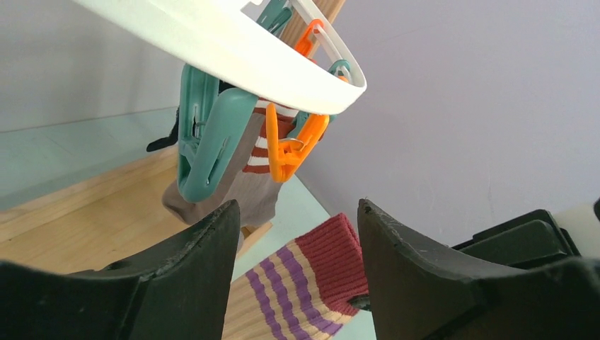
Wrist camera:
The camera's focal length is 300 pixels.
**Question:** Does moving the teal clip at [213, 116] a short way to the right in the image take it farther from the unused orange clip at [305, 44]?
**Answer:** no

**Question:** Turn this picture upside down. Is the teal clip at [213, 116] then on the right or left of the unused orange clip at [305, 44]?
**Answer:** right

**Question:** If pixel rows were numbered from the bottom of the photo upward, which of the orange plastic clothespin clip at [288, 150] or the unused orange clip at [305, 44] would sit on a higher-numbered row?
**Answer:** the unused orange clip

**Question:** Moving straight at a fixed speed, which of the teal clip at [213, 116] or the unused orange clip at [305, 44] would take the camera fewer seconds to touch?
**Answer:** the teal clip

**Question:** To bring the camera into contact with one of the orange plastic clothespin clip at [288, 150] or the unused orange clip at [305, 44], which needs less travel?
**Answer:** the orange plastic clothespin clip

